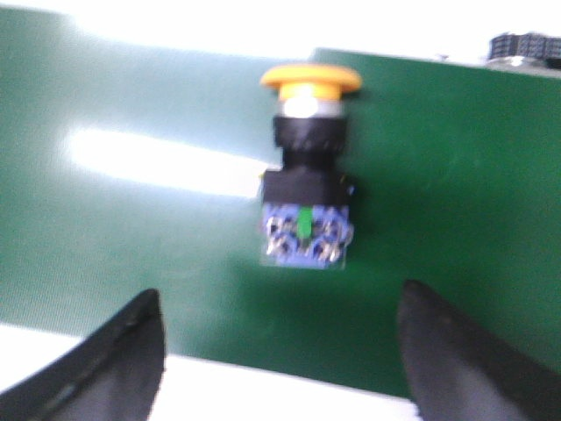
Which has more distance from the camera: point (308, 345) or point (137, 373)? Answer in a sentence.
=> Point (308, 345) lies farther out.
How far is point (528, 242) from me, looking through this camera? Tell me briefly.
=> Somewhere near 7.3 in.
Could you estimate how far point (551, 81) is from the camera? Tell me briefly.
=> Looks like 7.2 in.
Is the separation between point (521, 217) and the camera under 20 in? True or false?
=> True.
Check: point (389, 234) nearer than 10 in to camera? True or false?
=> True.
